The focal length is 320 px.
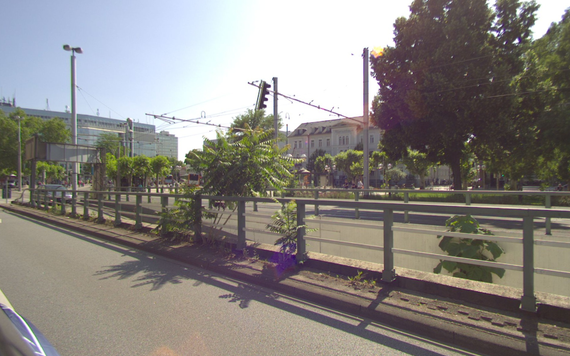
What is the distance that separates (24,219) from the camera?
510 inches

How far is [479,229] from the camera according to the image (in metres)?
6.75

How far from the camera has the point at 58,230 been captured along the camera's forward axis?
961 centimetres

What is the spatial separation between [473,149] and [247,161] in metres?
25.0

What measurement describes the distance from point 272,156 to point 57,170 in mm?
73846

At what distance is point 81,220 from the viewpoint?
1122cm

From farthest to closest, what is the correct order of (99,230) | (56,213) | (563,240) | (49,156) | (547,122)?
(547,122), (49,156), (56,213), (99,230), (563,240)

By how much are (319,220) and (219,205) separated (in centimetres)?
393

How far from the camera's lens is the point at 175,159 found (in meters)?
48.2

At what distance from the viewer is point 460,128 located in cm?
2015

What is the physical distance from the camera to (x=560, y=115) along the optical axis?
26.0 meters

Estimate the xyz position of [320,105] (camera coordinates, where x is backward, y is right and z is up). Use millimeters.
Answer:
(-17089, 1901, 3780)

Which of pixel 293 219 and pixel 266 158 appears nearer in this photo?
pixel 266 158

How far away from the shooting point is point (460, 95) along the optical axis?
61.1 feet

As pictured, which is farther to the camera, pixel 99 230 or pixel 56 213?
pixel 56 213

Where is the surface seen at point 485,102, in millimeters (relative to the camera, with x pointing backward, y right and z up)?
(-18169, 11394, 4184)

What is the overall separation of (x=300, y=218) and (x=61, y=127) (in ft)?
279

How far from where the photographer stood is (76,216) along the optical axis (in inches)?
495

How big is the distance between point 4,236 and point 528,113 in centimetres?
2707

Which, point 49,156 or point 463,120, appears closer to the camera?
point 463,120

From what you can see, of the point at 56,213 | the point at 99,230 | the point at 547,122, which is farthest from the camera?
the point at 547,122

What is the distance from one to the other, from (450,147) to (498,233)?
17.8 meters

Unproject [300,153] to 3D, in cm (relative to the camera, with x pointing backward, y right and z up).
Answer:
(-683, 34, 50)
